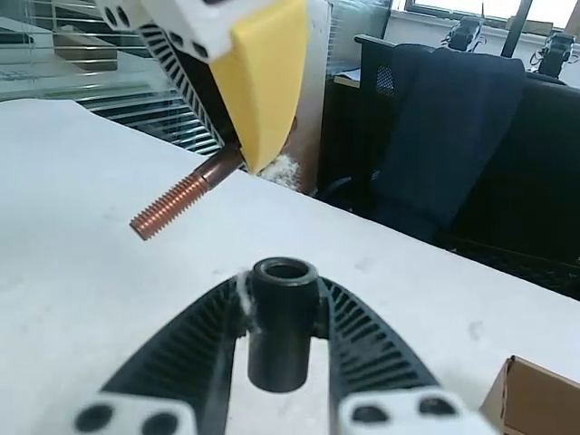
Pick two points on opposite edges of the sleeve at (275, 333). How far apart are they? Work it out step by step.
True size ≈ 4.0 cm
Edge pixels: (270, 391), (283, 257)
Apparent size = √((283 − 270)² + (391 − 257)²) = 135 px
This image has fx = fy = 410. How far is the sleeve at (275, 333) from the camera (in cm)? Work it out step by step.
Distance = focal length × true size / apparent size = 410 × 4.0 / 135 = 12.1 cm
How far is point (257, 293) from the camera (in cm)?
11.7
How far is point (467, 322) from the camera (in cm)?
32.9
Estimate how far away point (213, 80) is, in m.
0.134
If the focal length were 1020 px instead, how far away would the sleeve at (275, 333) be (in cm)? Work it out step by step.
Distance = focal length × true size / apparent size = 1020 × 4.0 / 135 = 30.2 cm
